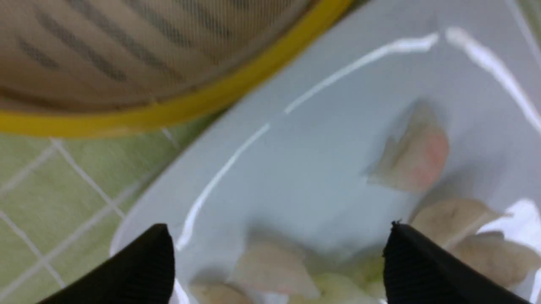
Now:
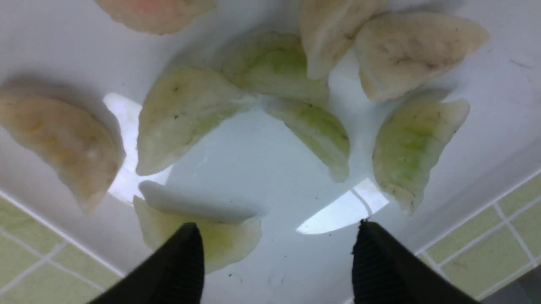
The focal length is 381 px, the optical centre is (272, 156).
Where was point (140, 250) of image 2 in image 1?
out of view
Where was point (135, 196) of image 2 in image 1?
out of view
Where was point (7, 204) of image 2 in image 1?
out of view
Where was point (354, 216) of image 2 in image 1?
out of view
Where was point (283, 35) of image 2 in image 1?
hidden
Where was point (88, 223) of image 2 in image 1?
out of view
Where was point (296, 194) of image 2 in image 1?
out of view
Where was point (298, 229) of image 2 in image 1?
out of view
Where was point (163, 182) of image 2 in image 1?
out of view
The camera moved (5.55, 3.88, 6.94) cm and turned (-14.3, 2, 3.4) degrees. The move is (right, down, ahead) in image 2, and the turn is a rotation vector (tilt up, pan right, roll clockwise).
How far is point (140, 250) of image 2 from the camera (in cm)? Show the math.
Match in image 1: out of view, so can't triangulate
Estimated depth ~ 17.4 cm
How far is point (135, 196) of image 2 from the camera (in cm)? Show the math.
Match in image 1: out of view, so can't triangulate
Estimated depth ~ 16.3 cm
